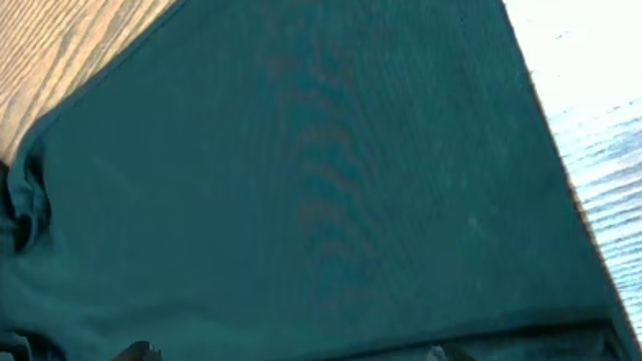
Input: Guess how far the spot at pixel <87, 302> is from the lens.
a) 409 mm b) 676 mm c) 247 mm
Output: a
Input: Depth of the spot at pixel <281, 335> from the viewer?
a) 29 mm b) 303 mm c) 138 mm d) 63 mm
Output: b
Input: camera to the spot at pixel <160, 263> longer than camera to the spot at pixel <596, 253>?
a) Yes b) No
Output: a
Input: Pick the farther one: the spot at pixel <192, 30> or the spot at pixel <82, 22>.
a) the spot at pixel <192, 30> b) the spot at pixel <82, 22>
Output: b
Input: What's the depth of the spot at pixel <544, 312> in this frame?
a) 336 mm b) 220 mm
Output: b
